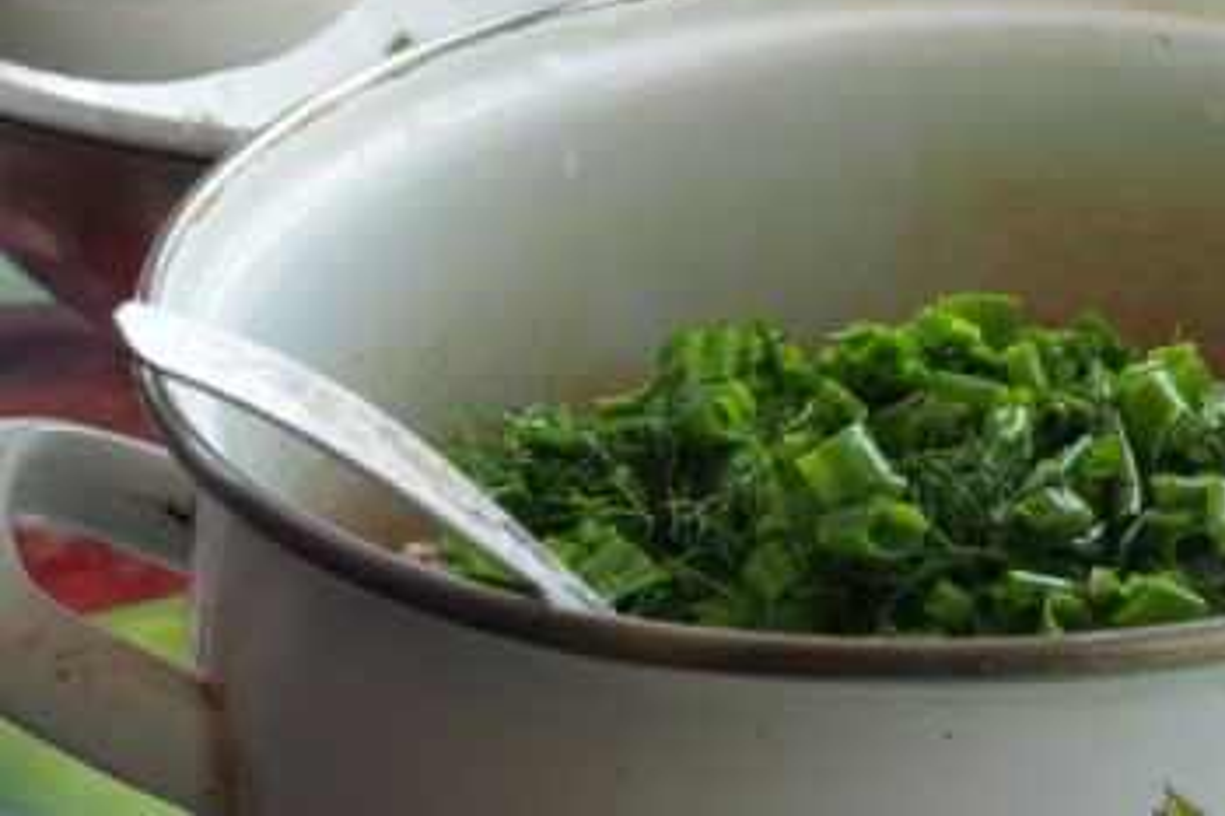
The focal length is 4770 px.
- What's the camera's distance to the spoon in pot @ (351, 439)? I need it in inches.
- 22.3 inches or so.
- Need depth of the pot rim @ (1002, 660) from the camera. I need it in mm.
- Roughly 512 millimeters from the viewpoint.
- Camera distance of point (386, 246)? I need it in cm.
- I'd say 66.4 centimeters.
